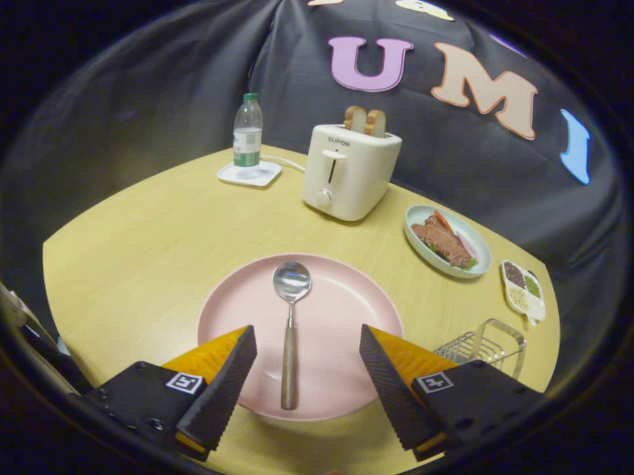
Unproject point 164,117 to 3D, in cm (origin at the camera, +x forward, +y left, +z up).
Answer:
(50.1, 53.8, 50.3)

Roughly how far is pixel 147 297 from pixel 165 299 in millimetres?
30

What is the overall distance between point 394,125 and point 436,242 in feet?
1.536

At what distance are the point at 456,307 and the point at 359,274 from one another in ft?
0.549

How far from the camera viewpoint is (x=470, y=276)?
27.7cm

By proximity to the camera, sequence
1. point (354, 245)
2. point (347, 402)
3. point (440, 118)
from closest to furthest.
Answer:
point (347, 402) < point (354, 245) < point (440, 118)

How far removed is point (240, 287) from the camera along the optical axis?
0.218 metres

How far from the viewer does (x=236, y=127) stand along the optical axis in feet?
1.238

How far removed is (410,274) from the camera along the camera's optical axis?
29.7 centimetres

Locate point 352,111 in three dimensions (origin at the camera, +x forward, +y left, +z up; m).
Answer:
(0.335, -0.067, 0.270)

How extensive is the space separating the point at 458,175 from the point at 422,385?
65.7 centimetres

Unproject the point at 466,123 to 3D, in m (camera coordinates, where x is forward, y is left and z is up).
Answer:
(0.412, -0.420, 0.377)

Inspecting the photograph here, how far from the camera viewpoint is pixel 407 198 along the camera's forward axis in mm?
505

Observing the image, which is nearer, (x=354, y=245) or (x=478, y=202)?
(x=354, y=245)

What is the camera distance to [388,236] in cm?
36.2

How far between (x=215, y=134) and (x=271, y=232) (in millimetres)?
739

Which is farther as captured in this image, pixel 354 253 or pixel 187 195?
pixel 187 195

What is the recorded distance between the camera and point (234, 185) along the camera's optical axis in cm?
44.2

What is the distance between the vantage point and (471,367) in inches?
2.34

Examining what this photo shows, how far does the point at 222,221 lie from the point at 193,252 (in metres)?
0.085

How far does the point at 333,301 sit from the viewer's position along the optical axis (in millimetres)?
235

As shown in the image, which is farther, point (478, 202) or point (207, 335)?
point (478, 202)

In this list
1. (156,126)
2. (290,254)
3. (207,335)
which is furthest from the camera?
(156,126)
